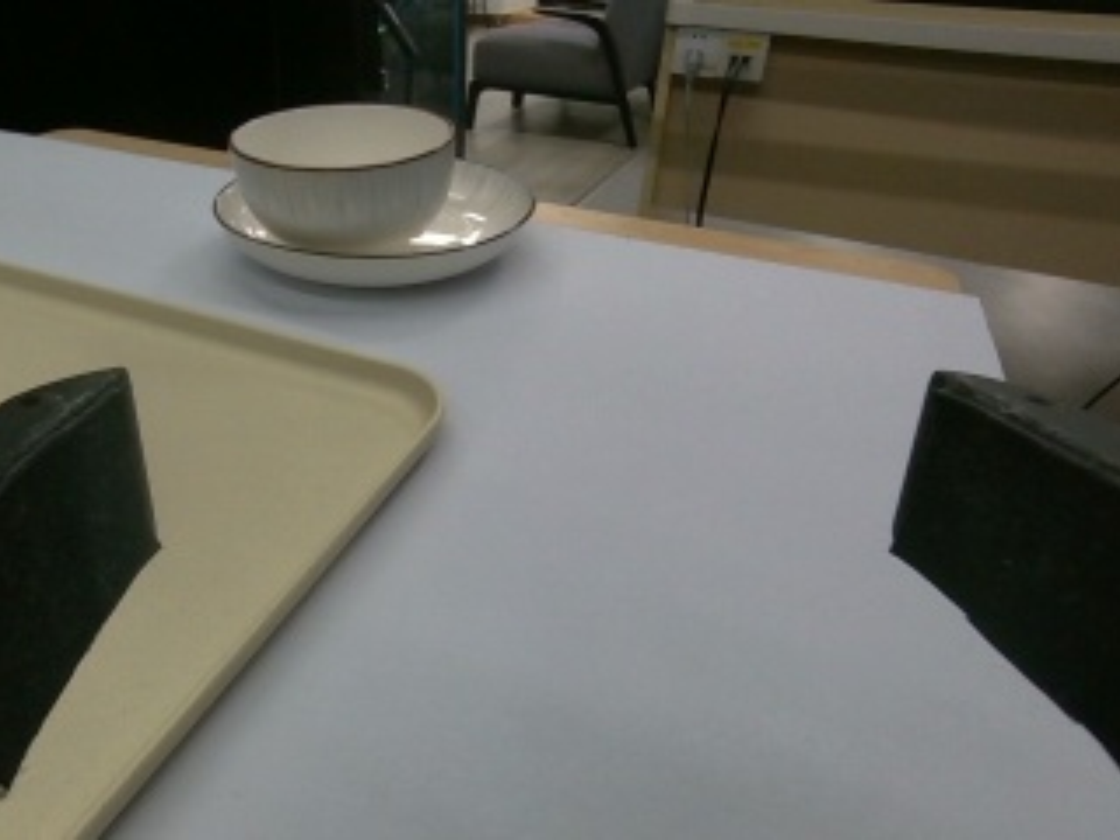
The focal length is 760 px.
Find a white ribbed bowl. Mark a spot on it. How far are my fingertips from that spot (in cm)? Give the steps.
Where the fingertips would meet: at (541, 463), depth ≈ 11.2 cm
White ribbed bowl: at (365, 173), depth ≈ 34.4 cm
Ahead = object depth - fingertip depth = 34.4 - 11.2 = 23.2 cm
Right of the fingertips ≈ -6.1 cm
Down from the fingertips ≈ -11.8 cm
Total distance = sqrt(ahead^2 + right^2 + down^2) = sqrt(23.2^2 + (-6.1)^2 + (-11.8)^2) = 26.7 cm
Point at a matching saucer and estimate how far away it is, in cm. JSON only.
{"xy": [484, 211], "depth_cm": 44.0}
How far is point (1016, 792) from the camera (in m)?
0.175
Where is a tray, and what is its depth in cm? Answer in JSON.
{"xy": [288, 425], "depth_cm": 29.1}
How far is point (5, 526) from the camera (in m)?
0.067
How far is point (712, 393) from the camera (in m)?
0.323
